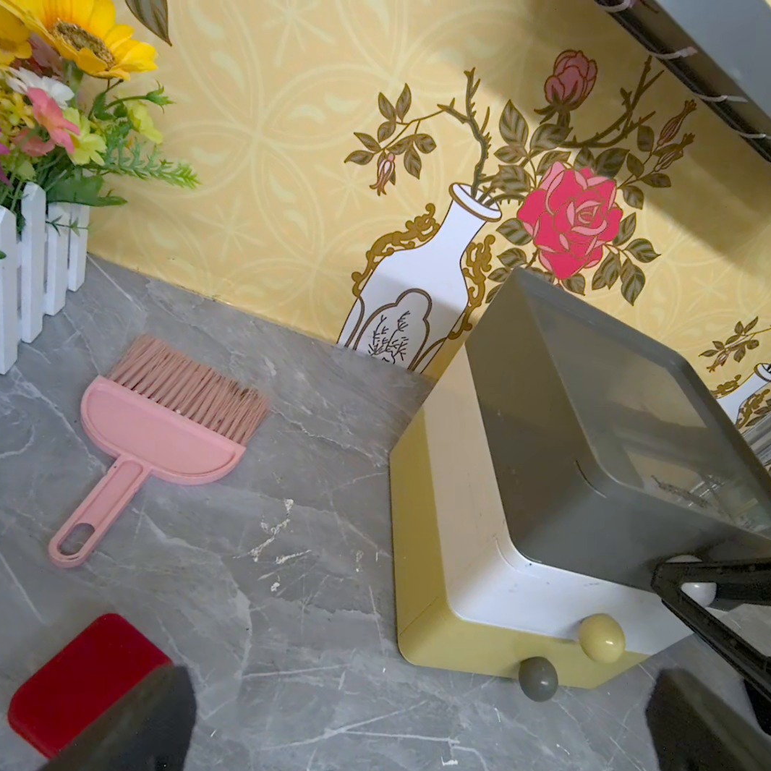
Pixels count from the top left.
Is the left half of the image free of the pink brush seen at 170,417?
[A] no
[B] yes
A
If a tool sweeps the pink brush seen at 170,417 leftward in the camera image, does the pink brush seen at 170,417 get closer to the yellowish knob seen at 599,634?
[A] yes
[B] no
B
Taking image rows numbered from the top, is the row of the pink brush seen at 170,417 minus the row of the yellowish knob seen at 599,634 negative or positive?
[A] negative
[B] positive
A
If this photo were rotated 180 degrees, would the yellowish knob seen at 599,634 end up left of centre?
[A] no
[B] yes
B
